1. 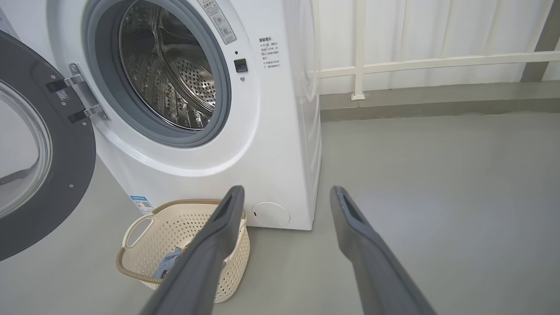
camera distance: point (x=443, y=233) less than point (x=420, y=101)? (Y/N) Y
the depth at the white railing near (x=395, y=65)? 1.002 m
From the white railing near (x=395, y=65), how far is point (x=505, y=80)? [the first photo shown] 0.590 m
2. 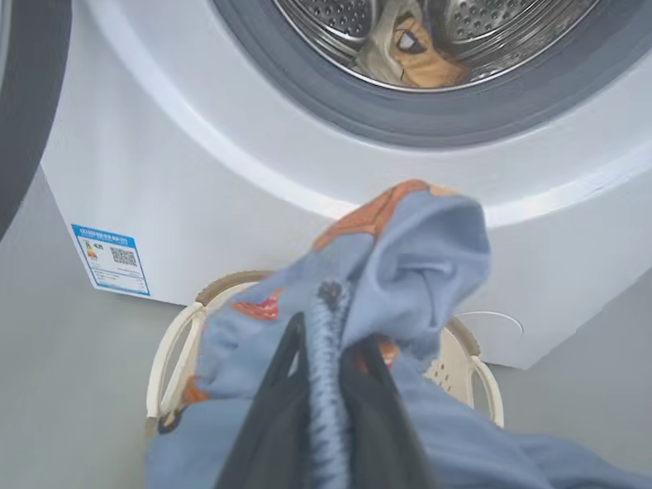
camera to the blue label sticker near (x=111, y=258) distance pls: 0.432 m
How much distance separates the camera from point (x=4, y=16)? 0.180 m
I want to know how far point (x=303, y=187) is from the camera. 0.354 m
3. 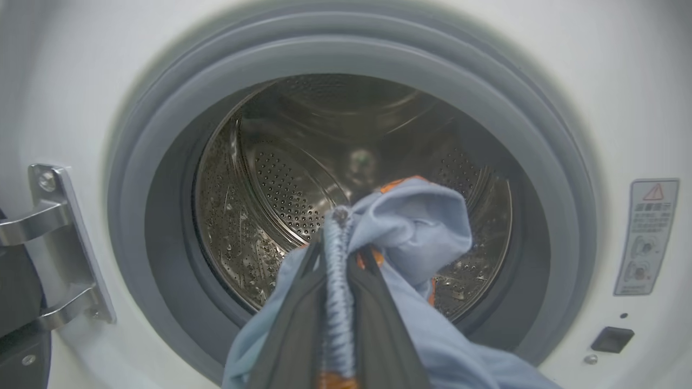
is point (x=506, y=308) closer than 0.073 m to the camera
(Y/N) N
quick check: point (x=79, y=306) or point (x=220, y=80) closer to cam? point (x=220, y=80)
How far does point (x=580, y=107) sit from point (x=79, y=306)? 0.320 m
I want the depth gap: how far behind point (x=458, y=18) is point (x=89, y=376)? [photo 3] 0.081 m
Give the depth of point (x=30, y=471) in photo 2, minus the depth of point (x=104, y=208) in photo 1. -0.479 m
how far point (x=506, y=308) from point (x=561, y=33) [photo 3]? 0.162 m
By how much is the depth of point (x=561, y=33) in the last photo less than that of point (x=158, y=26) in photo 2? 0.162 m
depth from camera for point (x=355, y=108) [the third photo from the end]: 1.058 m
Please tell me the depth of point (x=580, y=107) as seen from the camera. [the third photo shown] 0.123 m
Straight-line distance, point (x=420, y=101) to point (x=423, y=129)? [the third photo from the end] 0.173 m
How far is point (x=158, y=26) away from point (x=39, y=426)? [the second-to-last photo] 0.387 m
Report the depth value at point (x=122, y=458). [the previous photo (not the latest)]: 0.389 m
